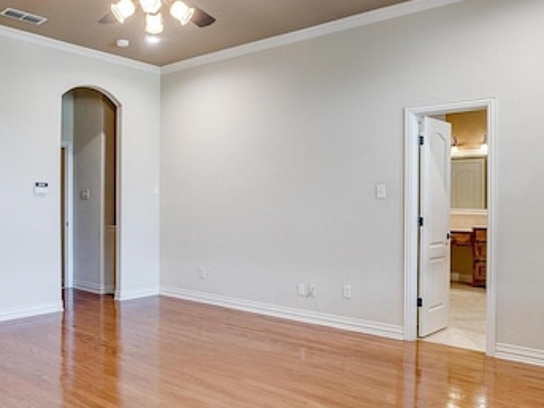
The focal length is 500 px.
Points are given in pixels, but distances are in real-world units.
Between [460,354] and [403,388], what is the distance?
110 centimetres

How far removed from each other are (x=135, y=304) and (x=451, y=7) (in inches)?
185

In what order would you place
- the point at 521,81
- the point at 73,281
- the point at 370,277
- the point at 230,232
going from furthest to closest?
1. the point at 73,281
2. the point at 230,232
3. the point at 370,277
4. the point at 521,81

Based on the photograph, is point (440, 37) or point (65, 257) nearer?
point (440, 37)

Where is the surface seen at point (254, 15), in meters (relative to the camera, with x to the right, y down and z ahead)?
(-0.19, -1.87, 4.95)

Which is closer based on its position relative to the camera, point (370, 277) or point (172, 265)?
point (370, 277)

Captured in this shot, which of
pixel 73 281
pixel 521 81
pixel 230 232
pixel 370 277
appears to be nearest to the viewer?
pixel 521 81

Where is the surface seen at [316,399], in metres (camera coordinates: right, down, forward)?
(0.28, 1.31, 3.37)

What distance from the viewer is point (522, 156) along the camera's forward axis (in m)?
4.31

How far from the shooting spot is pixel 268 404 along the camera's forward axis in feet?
10.7

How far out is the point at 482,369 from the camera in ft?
13.6

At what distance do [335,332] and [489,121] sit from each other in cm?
242

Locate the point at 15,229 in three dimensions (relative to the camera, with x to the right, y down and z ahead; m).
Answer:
(-2.85, 0.28, 5.19)

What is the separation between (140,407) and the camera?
3088mm

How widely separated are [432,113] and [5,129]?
4365 mm

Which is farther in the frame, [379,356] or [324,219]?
[324,219]

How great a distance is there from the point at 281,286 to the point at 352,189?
1390 millimetres

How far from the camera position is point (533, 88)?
4267 mm

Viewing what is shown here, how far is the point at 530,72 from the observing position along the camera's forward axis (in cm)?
428

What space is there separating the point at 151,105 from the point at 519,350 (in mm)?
5094

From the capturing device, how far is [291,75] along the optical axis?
5.64 m

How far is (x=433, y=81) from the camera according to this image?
15.6 feet

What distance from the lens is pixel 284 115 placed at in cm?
570
